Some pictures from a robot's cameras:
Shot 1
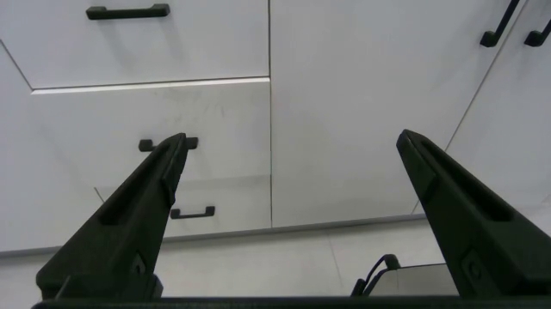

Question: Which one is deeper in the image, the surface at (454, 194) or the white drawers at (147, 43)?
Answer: That's the white drawers at (147, 43).

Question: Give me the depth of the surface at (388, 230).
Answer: The depth is 859 mm.

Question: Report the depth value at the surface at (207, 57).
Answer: I'd estimate 434 mm.

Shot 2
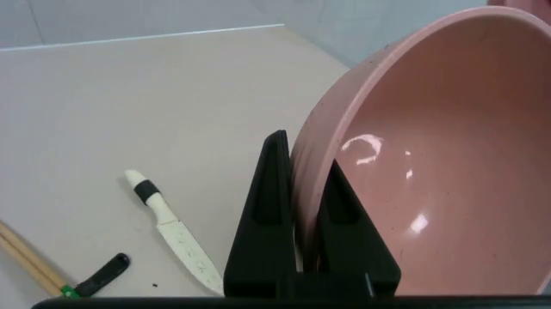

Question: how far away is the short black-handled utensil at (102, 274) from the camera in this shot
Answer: Roughly 286 mm.

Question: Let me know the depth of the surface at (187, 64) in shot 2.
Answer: The camera is 628 mm from the surface at (187, 64) in shot 2.

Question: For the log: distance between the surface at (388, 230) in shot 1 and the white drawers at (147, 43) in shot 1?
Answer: The distance is about 803 mm.

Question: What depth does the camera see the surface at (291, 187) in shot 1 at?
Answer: 651 mm, roughly.

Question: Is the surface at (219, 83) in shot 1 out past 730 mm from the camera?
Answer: no

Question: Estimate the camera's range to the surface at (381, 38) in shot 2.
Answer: It's roughly 1250 mm from the lens.

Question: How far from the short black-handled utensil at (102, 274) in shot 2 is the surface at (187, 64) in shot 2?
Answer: Roughly 476 mm in a straight line.

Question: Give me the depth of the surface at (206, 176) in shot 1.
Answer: The camera is 586 mm from the surface at (206, 176) in shot 1.

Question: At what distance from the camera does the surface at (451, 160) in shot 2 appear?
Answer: The surface at (451, 160) in shot 2 sits about 159 mm away.

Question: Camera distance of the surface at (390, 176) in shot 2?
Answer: Estimated at 161 mm.

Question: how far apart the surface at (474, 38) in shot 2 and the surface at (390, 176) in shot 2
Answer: ~78 mm

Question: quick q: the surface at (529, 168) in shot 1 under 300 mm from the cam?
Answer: no

